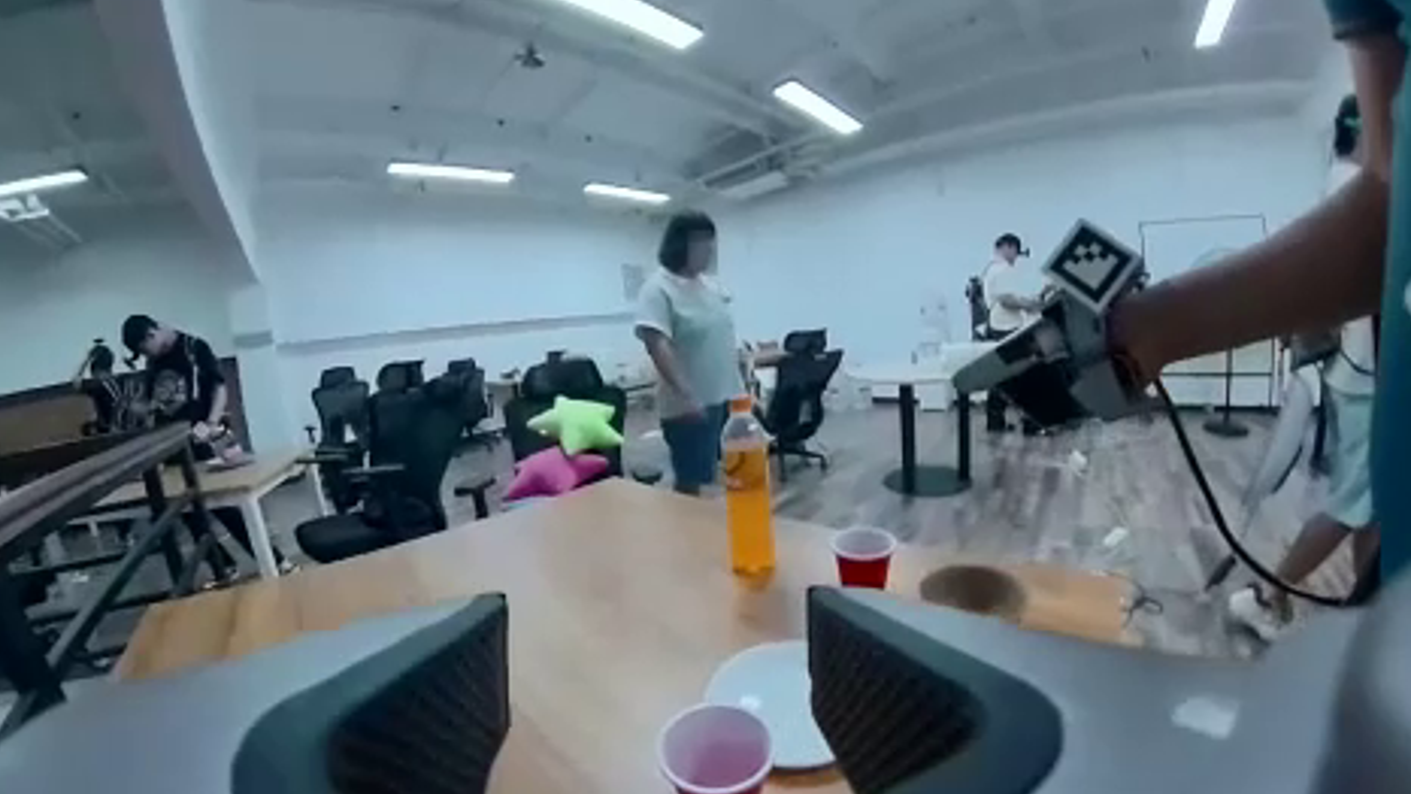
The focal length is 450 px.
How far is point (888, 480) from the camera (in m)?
2.915
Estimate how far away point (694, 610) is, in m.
0.547
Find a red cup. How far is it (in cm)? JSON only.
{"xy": [716, 753], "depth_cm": 26.6}
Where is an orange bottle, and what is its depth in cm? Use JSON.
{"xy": [743, 443], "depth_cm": 59.2}
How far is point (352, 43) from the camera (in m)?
2.558
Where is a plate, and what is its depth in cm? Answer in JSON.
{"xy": [770, 680], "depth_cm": 38.9}
